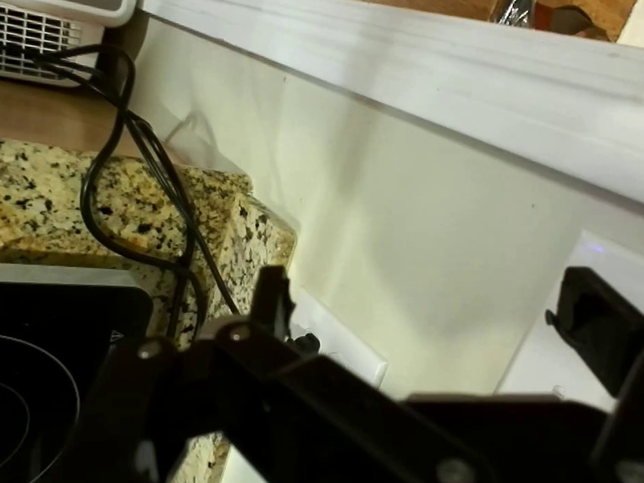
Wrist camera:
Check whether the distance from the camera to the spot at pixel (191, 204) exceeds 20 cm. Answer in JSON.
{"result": true}

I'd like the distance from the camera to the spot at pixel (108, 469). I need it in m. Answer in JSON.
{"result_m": 0.077}

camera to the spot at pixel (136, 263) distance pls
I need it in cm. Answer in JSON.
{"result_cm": 51.3}

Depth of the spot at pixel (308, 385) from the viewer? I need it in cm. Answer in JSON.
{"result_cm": 9.0}

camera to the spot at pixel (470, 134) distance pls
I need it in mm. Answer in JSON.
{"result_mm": 319}

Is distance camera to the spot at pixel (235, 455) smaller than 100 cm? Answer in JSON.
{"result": true}

